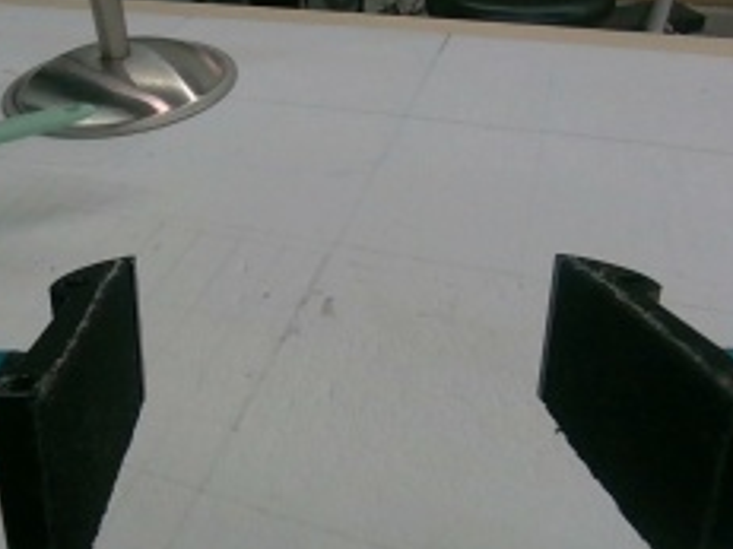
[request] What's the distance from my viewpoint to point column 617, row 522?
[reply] 7.7 inches
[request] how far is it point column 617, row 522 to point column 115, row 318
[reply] 6.3 inches
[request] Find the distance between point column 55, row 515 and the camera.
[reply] 2.6 inches
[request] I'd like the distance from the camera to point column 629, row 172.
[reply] 13.4 inches
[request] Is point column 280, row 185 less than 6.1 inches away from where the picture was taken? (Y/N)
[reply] N
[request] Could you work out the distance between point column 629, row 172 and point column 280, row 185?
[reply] 6.4 inches
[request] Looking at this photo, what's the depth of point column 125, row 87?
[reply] 15.6 inches
